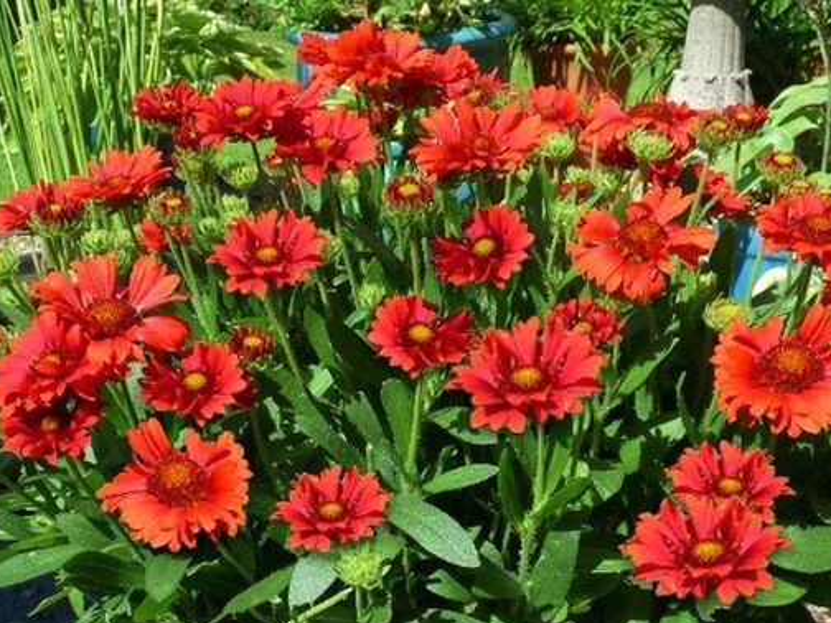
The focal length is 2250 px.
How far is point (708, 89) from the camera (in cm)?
296.0
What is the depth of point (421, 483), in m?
1.473
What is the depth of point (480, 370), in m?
1.345
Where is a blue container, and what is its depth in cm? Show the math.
Pixel: (469, 38)
Opposite edges: (291, 43), (508, 40)
Apparent span = √((508 − 291)² + (43 − 40)²) = 217 px
Physical span ≈ 34.2 cm
Distance from the camera = focal length × physical span / apparent span = 2250 × 34.2 / 217 = 354.6 cm
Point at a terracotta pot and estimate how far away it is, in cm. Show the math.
Pixel: (579, 73)
Opposite edges: (531, 60), (629, 81)
Apparent span = √((629 − 531)² + (81 − 60)²) = 100 px
Physical span ≈ 16.0 cm
Distance from the camera = focal length × physical span / apparent span = 2250 × 16.0 / 100 = 360.0 cm
